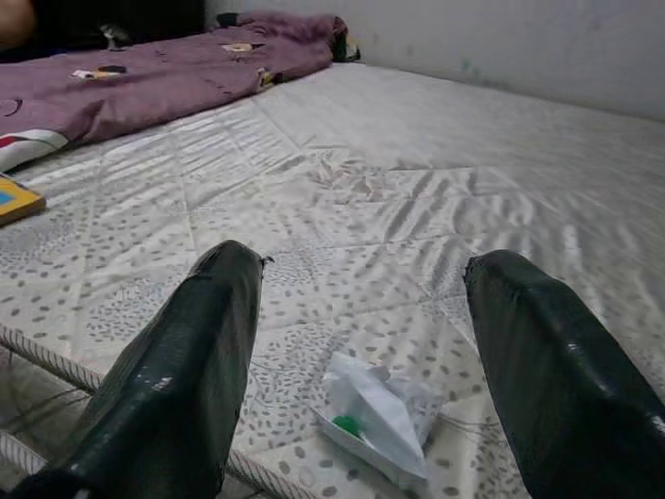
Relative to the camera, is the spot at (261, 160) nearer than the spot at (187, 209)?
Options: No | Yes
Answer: No
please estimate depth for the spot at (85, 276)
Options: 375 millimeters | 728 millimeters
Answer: 375 millimeters
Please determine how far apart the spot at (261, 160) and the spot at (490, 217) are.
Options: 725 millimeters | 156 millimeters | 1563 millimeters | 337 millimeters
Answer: 337 millimeters
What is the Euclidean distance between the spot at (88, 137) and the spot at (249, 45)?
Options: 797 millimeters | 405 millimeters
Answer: 797 millimeters
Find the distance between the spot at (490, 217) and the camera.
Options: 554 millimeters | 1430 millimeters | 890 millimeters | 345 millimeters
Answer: 554 millimeters
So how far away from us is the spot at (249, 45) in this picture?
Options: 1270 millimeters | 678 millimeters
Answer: 1270 millimeters
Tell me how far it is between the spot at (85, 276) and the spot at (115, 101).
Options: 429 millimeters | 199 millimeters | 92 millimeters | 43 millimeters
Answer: 429 millimeters
